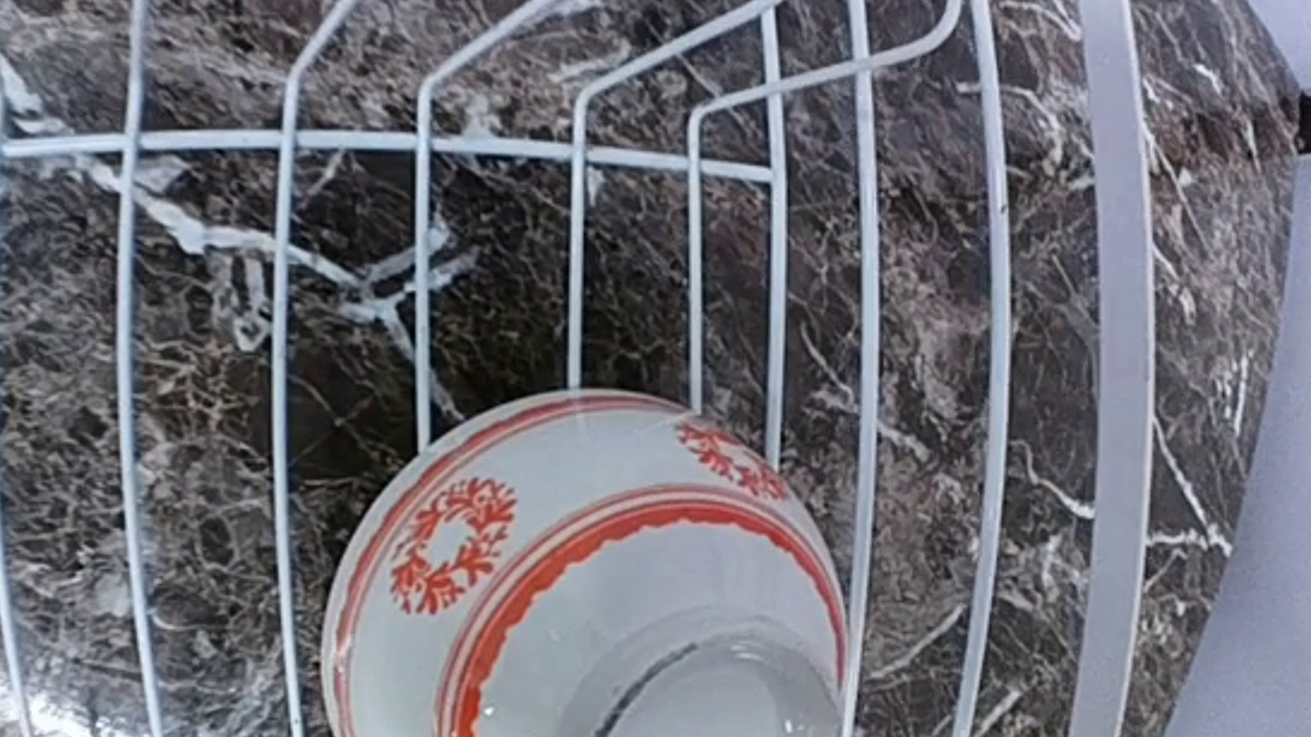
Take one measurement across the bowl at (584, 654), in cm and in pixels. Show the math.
Physical size ≈ 9.8 cm
Edges: (322, 649), (843, 649)
Apparent size = 843 - 322 = 521 px
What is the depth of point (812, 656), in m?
0.13
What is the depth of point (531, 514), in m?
0.13
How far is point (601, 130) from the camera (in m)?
0.19
